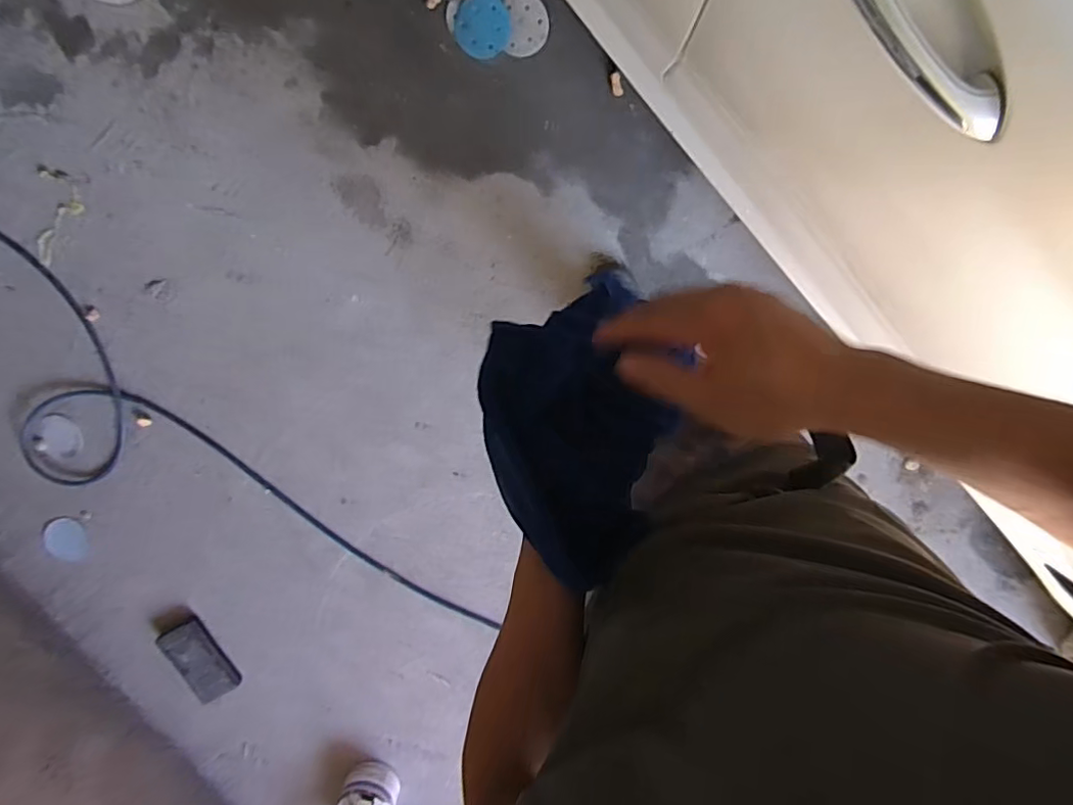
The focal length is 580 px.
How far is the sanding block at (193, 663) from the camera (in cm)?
138.1
